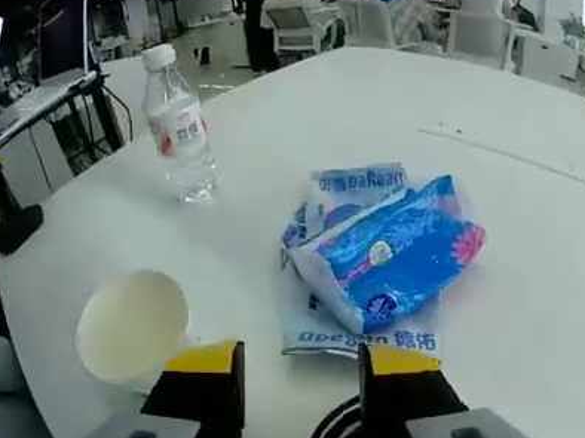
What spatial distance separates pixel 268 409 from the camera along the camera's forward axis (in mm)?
173

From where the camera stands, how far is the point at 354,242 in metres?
0.204

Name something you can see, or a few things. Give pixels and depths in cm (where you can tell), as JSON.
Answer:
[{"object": "paper cup", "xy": [132, 324], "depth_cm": 14.2}, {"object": "water bottle", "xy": [180, 134]}]

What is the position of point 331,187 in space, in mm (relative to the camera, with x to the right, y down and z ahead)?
(41, -32, 324)

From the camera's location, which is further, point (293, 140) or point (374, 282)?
point (293, 140)

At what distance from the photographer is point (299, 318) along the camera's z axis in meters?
0.212

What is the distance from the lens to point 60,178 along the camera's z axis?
1.466 metres

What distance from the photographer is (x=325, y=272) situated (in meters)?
0.202

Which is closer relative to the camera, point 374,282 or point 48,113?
point 374,282

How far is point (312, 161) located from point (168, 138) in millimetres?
181

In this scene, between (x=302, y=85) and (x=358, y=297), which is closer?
(x=358, y=297)

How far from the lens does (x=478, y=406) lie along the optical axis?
0.148m

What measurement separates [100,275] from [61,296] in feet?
0.175

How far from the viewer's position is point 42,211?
1.206 ft

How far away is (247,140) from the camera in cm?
46.3

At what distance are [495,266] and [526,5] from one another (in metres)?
5.508

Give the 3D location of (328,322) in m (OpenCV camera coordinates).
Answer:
(0.025, 0.072, 0.207)

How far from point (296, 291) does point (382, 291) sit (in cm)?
6.5
